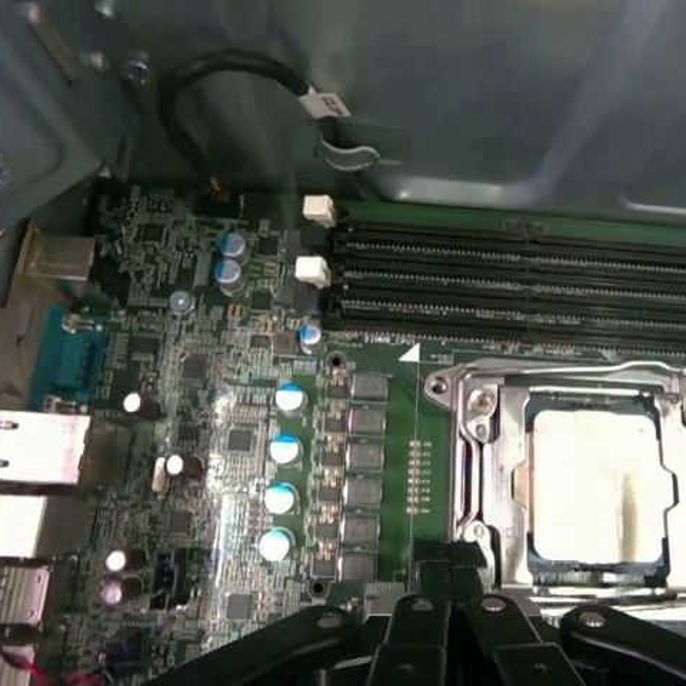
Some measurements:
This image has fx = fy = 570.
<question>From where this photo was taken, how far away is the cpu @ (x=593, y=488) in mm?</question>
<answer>167 mm.</answer>
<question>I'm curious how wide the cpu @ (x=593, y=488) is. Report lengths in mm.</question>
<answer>45 mm.</answer>
